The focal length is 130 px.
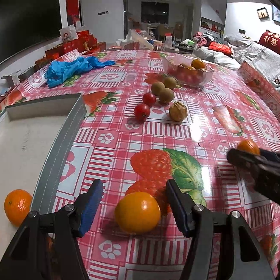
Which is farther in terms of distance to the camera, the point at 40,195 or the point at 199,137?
the point at 199,137

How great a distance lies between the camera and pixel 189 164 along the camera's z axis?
0.142 m

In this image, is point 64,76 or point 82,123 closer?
point 82,123

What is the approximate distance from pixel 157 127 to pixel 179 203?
11.4 centimetres

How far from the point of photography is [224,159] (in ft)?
0.481

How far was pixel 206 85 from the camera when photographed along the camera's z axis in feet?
0.942

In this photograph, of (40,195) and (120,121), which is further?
(120,121)

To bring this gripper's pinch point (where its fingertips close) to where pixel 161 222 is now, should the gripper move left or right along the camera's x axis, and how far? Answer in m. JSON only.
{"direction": "right", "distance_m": 0.026}

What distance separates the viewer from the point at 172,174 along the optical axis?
0.436 ft

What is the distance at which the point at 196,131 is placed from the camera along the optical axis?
0.577 feet

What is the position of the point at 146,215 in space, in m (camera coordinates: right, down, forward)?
(0.005, 0.051, 0.079)

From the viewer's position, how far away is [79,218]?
0.063m

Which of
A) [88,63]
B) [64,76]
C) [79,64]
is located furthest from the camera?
[88,63]

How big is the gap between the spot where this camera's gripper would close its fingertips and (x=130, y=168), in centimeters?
1.6

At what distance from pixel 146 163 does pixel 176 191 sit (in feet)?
0.180

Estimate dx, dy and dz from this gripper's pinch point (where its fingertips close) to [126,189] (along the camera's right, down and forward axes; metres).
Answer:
(-0.006, 0.006, -0.007)

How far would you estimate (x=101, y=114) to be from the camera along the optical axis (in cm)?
19.5

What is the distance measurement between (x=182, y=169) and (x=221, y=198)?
0.184 ft

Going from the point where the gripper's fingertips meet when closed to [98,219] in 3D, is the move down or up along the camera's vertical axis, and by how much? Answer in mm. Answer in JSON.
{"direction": "down", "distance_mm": 30}

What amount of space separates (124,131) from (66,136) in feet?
0.241

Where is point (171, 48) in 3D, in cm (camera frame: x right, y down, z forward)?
(17.2, -48.6, 56.6)

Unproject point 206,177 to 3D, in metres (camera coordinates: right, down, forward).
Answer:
(0.074, 0.040, 0.131)

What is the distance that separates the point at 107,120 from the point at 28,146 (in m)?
0.130

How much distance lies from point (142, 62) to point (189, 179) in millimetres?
385

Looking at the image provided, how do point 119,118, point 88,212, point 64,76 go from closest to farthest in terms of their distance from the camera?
point 88,212 < point 119,118 < point 64,76

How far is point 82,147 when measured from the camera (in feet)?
0.504

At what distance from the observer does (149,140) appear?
16.3 centimetres
